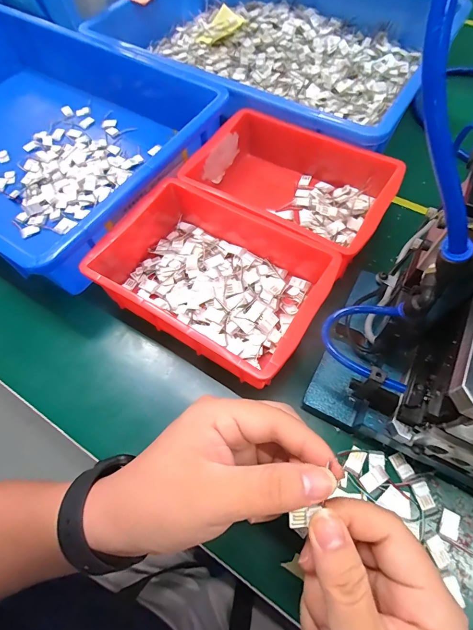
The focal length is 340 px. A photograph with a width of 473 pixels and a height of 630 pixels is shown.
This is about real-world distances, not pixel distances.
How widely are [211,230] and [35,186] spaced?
21.9cm

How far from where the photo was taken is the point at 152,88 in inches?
19.12

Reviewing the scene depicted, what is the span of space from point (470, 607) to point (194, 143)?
449 millimetres

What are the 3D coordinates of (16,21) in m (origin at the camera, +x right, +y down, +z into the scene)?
(-0.302, -0.403, 0.469)

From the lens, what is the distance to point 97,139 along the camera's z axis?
0.439 m

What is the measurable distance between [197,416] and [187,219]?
0.248m

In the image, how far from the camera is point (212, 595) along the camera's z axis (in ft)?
1.391

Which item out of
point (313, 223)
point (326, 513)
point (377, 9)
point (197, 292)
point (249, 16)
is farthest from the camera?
point (249, 16)

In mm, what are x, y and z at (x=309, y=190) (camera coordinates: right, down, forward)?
(84, -143, 390)

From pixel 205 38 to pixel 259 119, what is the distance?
0.766 ft

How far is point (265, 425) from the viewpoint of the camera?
19.5 centimetres

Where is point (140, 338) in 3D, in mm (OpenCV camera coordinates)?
(-93, 23, 335)

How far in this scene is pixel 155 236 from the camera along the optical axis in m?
0.366

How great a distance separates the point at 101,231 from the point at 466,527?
37.6 centimetres

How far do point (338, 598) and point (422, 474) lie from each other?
0.146 meters

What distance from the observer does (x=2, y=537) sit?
244mm

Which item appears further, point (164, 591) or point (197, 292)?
point (164, 591)

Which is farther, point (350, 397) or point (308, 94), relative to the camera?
point (308, 94)

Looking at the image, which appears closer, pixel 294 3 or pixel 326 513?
pixel 326 513

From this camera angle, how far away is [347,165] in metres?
0.379

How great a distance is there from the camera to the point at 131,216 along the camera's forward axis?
32.1 cm

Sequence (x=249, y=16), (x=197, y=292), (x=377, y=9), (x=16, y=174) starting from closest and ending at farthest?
1. (x=197, y=292)
2. (x=16, y=174)
3. (x=377, y=9)
4. (x=249, y=16)

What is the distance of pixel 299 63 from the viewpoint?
46.4cm
